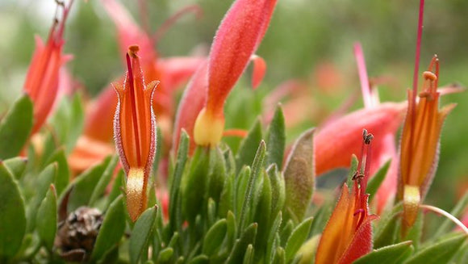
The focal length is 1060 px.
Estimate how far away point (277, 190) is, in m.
0.160
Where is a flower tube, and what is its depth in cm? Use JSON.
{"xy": [135, 132], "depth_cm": 14.8}
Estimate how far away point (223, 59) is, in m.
0.168
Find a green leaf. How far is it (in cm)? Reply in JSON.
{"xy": [177, 182], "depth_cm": 16.6}
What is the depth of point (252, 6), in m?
0.167
